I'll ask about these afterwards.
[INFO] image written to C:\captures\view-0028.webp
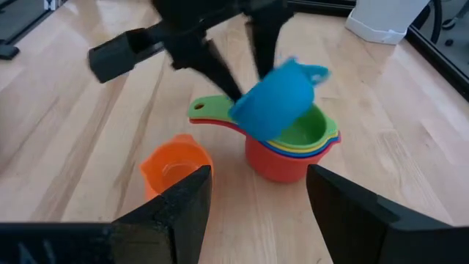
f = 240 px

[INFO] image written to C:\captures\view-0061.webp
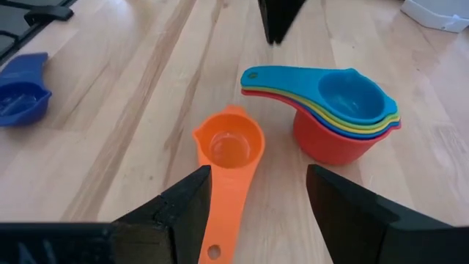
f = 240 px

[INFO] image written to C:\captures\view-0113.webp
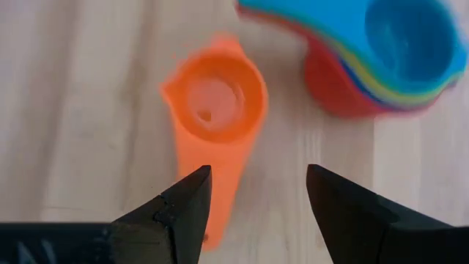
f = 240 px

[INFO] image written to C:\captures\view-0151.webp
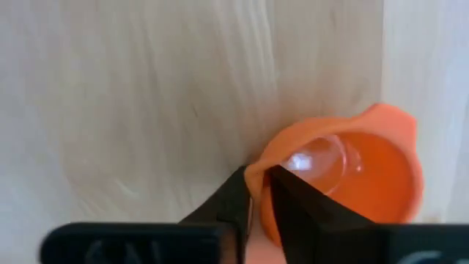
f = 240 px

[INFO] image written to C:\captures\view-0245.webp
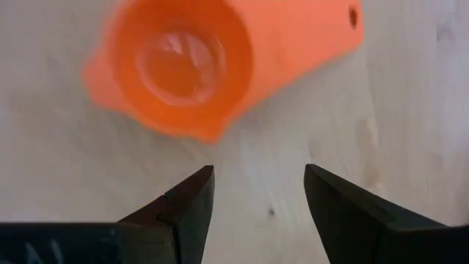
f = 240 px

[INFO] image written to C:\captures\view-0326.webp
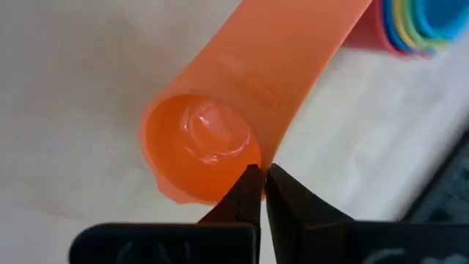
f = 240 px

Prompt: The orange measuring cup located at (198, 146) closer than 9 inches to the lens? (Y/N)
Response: Y

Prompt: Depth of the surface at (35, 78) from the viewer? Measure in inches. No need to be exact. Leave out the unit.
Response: 4

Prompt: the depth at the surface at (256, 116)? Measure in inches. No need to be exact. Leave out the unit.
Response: 4

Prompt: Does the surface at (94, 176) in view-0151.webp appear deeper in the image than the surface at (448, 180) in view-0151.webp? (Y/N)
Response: N

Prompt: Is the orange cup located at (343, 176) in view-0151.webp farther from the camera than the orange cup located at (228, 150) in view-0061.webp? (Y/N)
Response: N

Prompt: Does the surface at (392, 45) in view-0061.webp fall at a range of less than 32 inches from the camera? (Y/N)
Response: Y

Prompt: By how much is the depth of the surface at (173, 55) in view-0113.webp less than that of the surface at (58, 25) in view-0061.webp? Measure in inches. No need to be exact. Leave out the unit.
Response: 7

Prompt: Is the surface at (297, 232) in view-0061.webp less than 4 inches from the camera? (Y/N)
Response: N

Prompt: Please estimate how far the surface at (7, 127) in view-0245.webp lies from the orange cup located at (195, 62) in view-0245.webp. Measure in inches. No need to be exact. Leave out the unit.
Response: 4

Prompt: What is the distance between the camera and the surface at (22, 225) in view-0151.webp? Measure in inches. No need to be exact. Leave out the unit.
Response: 4

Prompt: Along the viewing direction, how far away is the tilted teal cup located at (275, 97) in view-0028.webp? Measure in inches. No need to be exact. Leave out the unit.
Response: 6

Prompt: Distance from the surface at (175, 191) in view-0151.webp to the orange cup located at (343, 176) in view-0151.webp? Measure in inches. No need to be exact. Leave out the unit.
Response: 3

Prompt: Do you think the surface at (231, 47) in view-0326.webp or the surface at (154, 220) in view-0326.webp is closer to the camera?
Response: surface at (231, 47) in view-0326.webp

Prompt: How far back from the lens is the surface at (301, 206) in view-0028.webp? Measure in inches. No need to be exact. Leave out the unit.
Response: 9

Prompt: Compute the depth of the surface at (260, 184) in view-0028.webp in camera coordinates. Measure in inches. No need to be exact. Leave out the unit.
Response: 10

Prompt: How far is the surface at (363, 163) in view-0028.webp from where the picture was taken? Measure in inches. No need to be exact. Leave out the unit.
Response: 11

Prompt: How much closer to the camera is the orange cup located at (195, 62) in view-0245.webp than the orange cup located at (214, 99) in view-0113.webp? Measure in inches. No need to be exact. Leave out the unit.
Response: 2

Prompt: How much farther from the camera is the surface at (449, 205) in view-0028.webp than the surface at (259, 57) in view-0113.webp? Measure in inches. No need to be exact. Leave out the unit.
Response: 3

